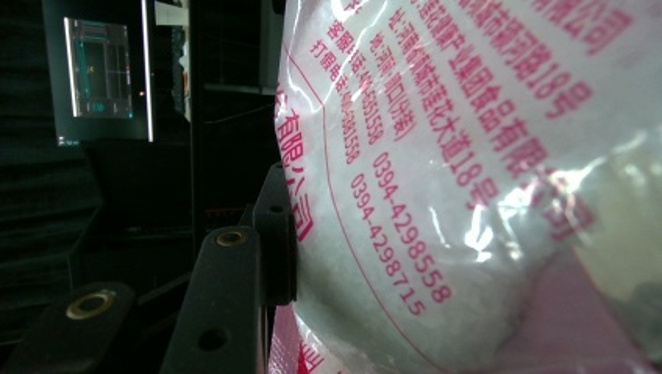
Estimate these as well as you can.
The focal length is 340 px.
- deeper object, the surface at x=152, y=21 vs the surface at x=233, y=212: The surface at x=233, y=212
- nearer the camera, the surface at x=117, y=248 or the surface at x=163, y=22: The surface at x=163, y=22
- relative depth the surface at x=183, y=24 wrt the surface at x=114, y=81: -0.30 meters
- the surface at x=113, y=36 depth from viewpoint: 1.46 meters
